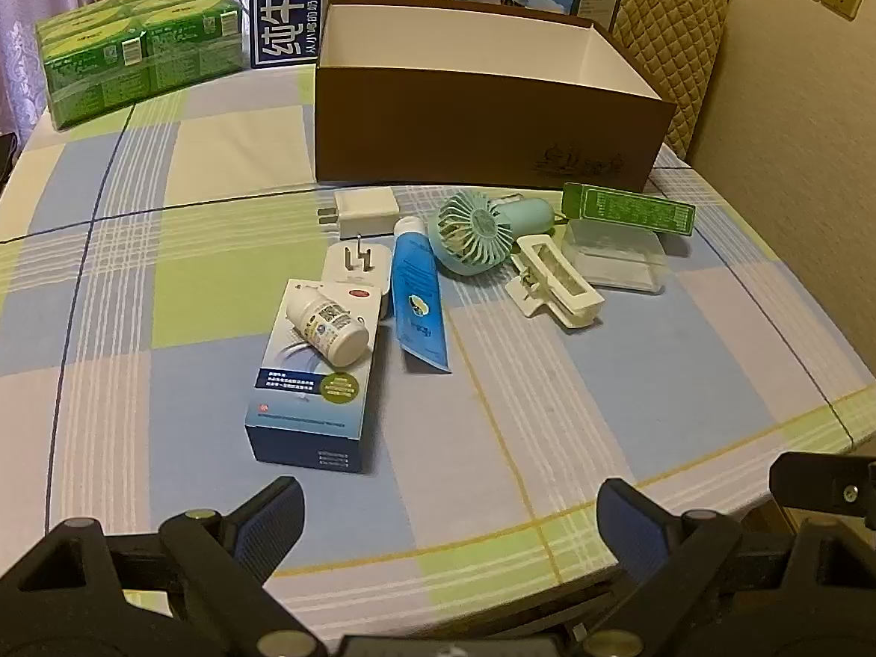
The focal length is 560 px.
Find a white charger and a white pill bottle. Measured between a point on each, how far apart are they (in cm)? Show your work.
White charger: pixel (365, 206), depth ≈ 44.6 cm
White pill bottle: pixel (327, 332), depth ≈ 30.2 cm
Difference across the image ≈ 10.9 cm
Depth difference = 44.6 − 30.2 = 14.4 cm
Straight-line distance = √(difference across the image² + depth difference²) = √(10.9² + 14.4²) = 18.1 cm
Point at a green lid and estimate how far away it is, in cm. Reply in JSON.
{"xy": [628, 210], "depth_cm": 46.3}
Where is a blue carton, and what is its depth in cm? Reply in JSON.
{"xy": [312, 399], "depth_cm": 30.1}
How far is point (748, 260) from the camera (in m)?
0.516
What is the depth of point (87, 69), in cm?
48.9
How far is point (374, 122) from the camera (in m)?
0.459
